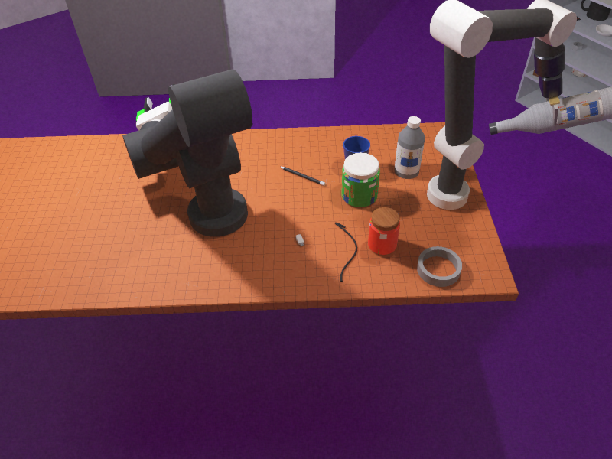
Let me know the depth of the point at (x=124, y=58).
2.67 meters.

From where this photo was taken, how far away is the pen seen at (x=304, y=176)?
1.41 meters.

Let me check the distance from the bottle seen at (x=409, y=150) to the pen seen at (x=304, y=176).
0.28 meters.

